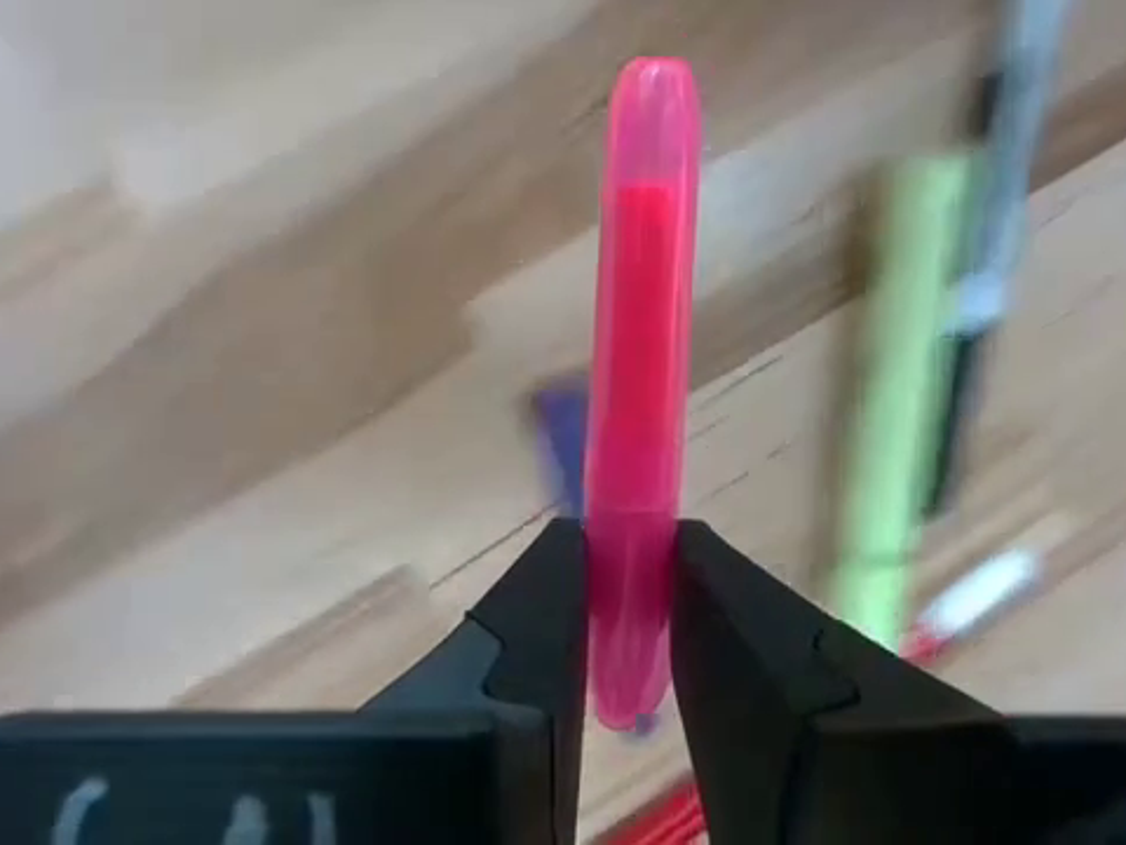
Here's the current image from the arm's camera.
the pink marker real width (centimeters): 1
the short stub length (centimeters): 8
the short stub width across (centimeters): 1
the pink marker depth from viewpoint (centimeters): 9
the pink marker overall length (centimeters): 8
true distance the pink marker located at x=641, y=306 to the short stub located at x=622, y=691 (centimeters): 5
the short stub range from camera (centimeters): 10
